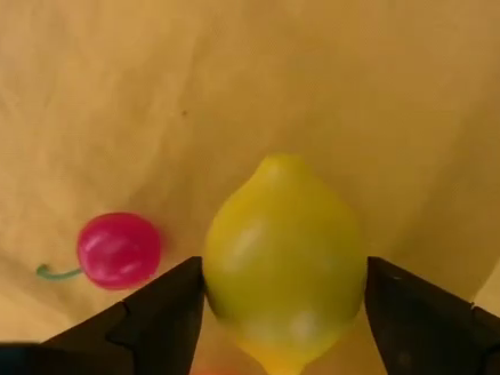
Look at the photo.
Would moving the yellow lemon a bit to the left, as the camera sees it, bring it sideways closer to the red cherry located at (119, 248)?
yes
With a barrier placed midway between the yellow lemon and the red cherry located at (119, 248), which side of it in the image, left or right, would the arm reach to grab the red cherry located at (119, 248)?
left
